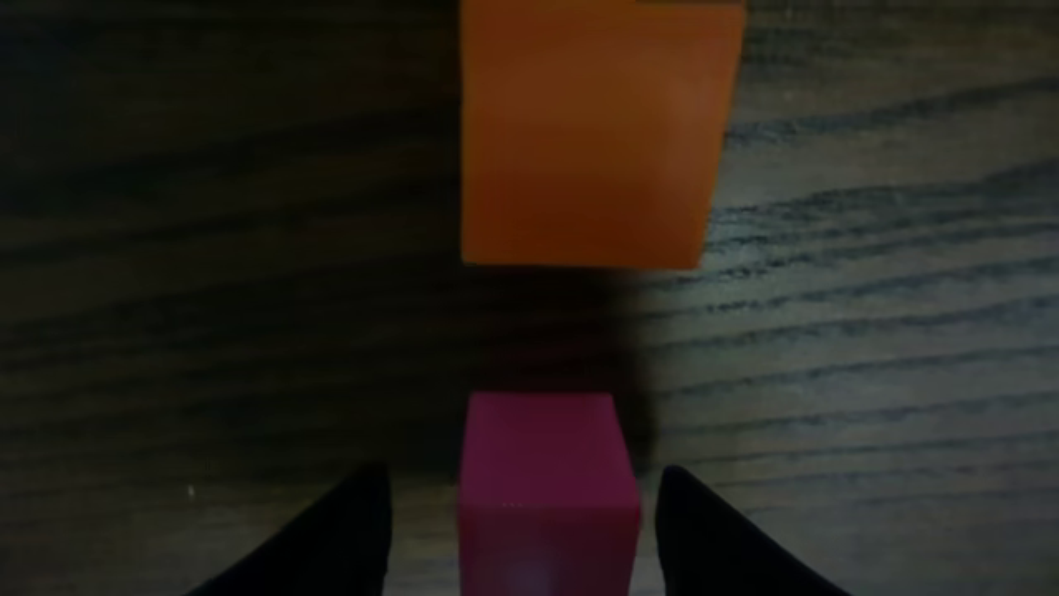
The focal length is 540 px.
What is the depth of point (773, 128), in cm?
7.8
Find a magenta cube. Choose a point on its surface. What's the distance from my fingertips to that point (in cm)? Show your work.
Where the fingertips would meet: at (519, 497), depth ~ 9.6 cm
Magenta cube: at (550, 480), depth ~ 7.6 cm
Ahead = object depth - fingertip depth = 7.6 - 9.6 = -2.0 cm
Right of the fingertips ~ 0.4 cm
Down from the fingertips ~ -1.0 cm
Straight-line distance = sqrt(ahead**2 + right**2 + down**2) = sqrt((-2.0)**2 + 0.4**2 + (-1.0)**2) = 2.3 cm
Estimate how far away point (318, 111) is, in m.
0.08
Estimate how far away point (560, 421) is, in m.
0.09
